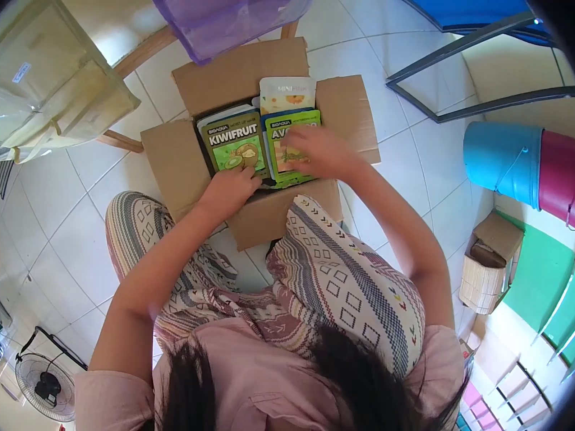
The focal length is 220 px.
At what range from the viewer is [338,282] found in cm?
23.2

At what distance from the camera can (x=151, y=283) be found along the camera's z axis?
258 mm

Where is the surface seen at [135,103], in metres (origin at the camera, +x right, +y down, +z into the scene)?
(-0.239, -0.187, 0.260)

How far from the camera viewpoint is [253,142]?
0.42 metres

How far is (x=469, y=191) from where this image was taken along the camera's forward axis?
2.330 feet

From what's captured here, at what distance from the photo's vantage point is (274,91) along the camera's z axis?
0.37 m

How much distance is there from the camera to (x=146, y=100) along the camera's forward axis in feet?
1.32

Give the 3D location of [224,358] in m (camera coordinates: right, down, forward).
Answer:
(-0.056, 0.132, 0.166)

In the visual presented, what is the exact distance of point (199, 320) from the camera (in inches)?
14.54

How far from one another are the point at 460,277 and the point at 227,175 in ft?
3.89

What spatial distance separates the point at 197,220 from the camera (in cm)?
33.0

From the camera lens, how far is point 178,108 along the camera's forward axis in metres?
0.42

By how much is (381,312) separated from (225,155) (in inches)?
14.64

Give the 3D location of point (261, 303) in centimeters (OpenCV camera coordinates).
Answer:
(-4.3, 15.1, 35.5)

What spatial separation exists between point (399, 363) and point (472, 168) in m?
0.94

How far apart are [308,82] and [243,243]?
0.36 meters
